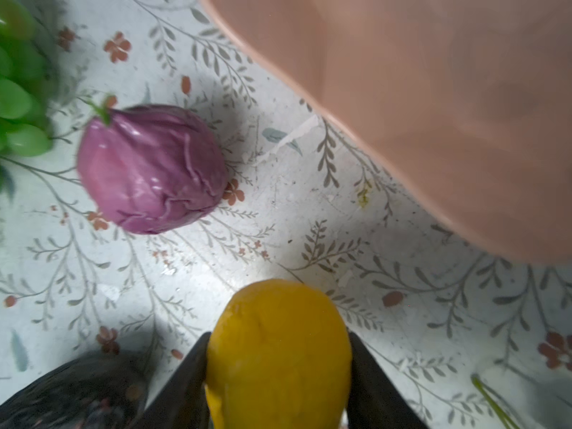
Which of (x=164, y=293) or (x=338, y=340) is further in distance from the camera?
(x=164, y=293)

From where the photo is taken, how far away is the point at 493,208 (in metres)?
0.07

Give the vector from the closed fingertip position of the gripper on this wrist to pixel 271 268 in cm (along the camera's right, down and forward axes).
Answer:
(-0.5, -2.0, 4.1)

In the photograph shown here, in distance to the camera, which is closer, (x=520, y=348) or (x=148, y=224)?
(x=148, y=224)

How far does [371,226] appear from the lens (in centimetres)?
12.7

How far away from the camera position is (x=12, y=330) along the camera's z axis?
0.16m

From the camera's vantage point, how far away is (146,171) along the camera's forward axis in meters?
0.09

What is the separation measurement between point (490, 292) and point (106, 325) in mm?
222

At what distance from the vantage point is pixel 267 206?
5.26 inches

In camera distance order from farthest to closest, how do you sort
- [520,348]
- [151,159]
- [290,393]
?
1. [520,348]
2. [151,159]
3. [290,393]

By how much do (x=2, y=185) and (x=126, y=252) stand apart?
0.10 metres

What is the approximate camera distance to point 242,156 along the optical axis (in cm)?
13.3

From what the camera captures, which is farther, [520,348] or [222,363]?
[520,348]

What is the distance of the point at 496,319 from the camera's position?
12.3 centimetres

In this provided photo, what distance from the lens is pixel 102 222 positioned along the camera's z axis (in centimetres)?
14.8

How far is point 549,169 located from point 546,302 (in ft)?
0.25

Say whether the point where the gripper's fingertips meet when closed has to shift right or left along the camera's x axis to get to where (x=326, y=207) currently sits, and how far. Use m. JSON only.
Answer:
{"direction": "right", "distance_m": 0.025}

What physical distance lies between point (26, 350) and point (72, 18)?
20.7cm

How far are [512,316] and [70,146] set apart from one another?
26.2cm

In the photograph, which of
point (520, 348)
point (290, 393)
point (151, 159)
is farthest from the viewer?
point (520, 348)

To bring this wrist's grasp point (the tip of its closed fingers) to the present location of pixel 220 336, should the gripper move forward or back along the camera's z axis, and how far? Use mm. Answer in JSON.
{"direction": "back", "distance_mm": 20}

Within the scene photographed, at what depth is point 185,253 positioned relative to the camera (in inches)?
5.61

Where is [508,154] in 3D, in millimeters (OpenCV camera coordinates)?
(79, -20, 87)

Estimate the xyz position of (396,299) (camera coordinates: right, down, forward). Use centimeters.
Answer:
(5.8, 4.2, 12.9)

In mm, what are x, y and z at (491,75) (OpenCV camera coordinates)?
(86, -55, 102)

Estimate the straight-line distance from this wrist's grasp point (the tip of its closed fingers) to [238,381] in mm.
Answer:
30

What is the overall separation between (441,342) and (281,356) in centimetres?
10.4
